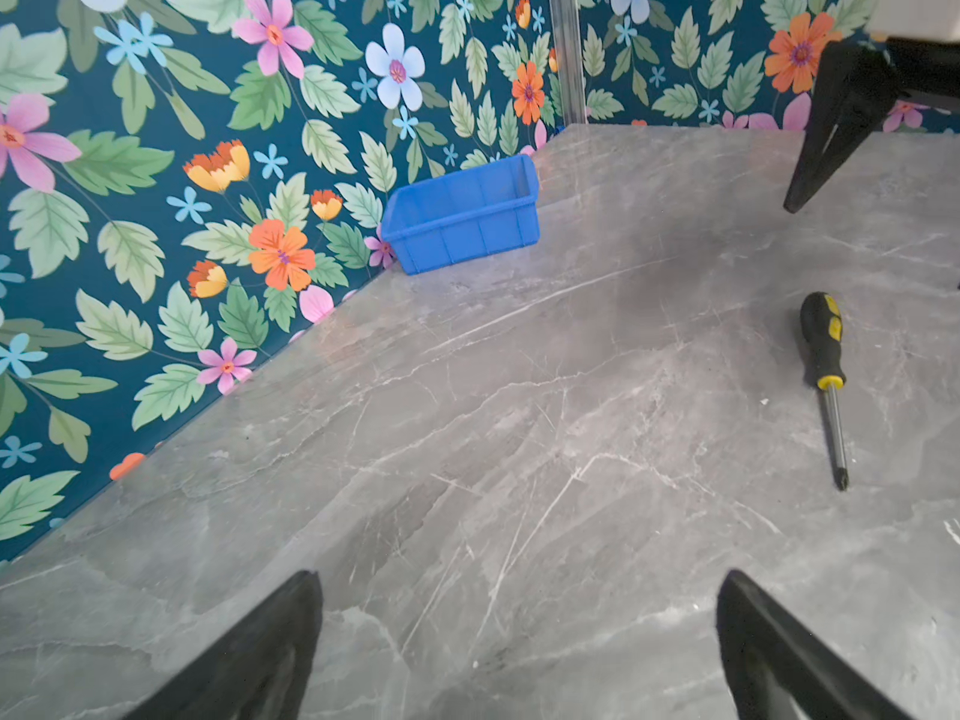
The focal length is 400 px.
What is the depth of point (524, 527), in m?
0.280
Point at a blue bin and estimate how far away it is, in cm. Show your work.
Position in the image: (462, 216)
Edges: (381, 236), (537, 196)
Apparent size = sqrt((537 - 381)^2 + (236 - 196)^2) = 161 px
Actual size: about 19.7 cm
Distance from the camera = focal length * actual size / apparent size = 400 * 19.7 / 161 = 48.9 cm
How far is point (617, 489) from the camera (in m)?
0.283
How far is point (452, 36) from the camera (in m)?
0.590
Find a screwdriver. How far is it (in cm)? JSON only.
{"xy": [822, 326], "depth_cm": 31.1}
